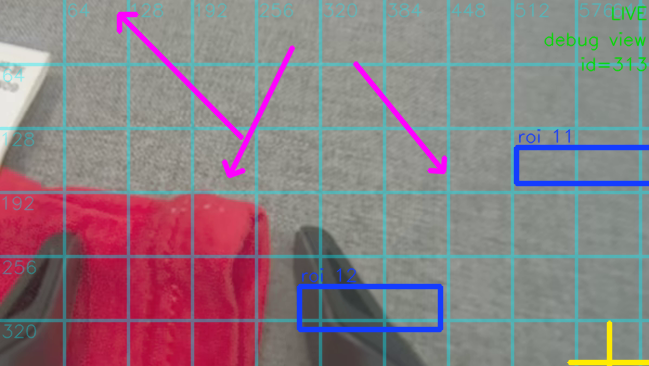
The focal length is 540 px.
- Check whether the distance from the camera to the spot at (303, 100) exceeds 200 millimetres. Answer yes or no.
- no
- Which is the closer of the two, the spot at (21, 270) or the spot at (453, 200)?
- The spot at (21, 270), by the look of it.
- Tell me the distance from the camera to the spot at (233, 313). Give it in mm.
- It's 92 millimetres away.
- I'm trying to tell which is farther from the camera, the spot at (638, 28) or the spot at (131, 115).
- The spot at (638, 28) is further away.
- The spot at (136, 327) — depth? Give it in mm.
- It's 88 millimetres away.
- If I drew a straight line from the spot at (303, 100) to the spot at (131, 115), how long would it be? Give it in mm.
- 38 millimetres
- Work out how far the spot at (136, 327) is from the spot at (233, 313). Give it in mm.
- Around 17 millimetres.
